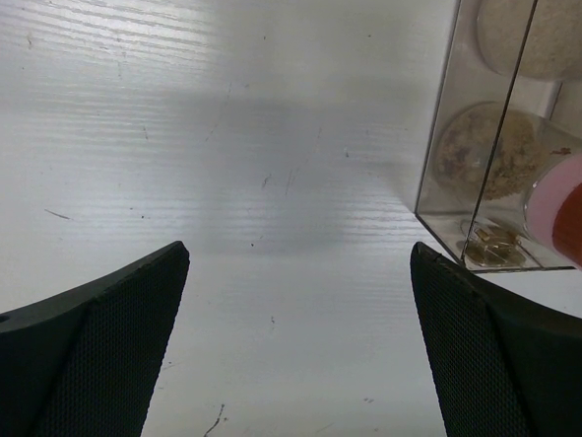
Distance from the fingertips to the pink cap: 4.3 inches.
